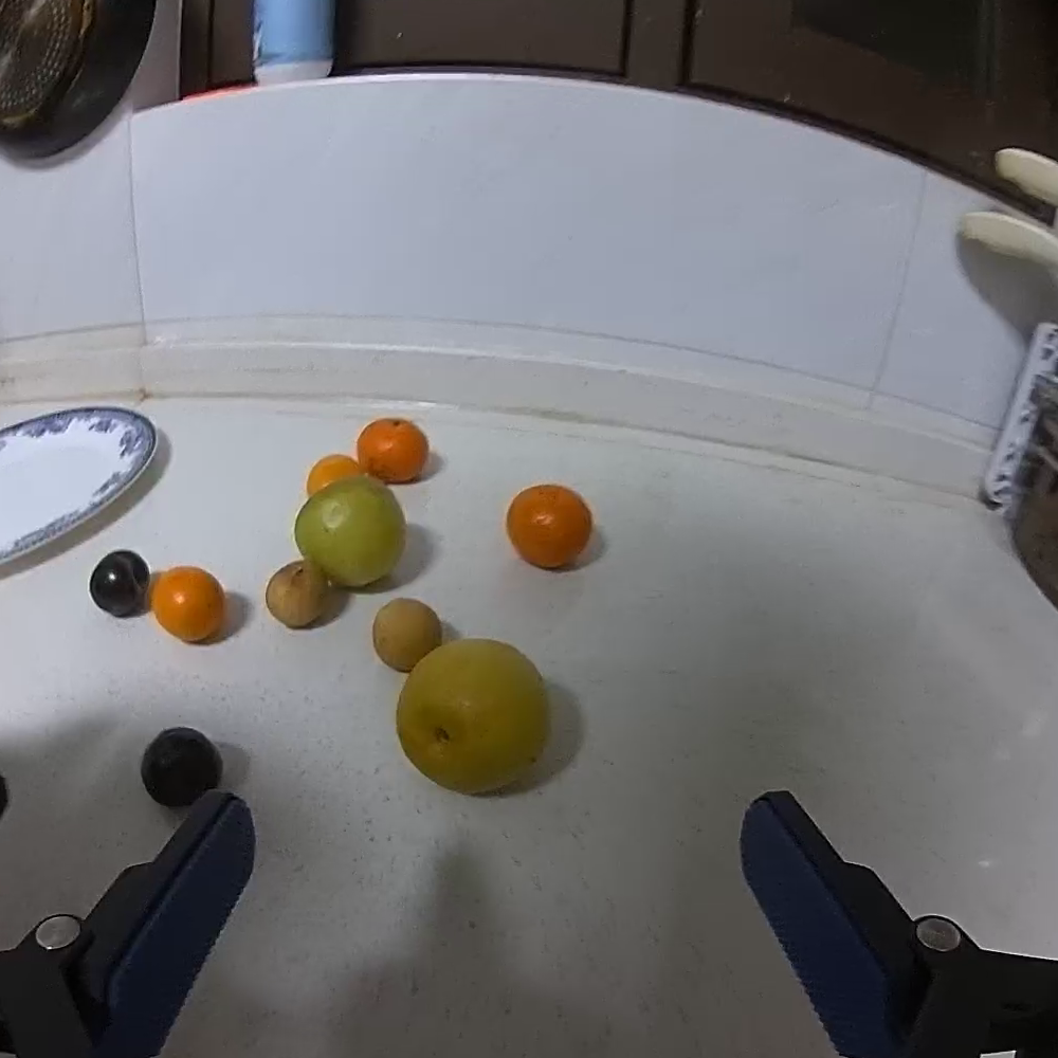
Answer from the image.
Q: Is the claim 'the blue-rimmed white plate at column 32, row 479 is not on the right side of the photo' correct?
A: yes
Q: Swinging the camera right or left would put the blue-rimmed white plate at column 32, row 479 farther from the centre of view. Which is it?
A: right
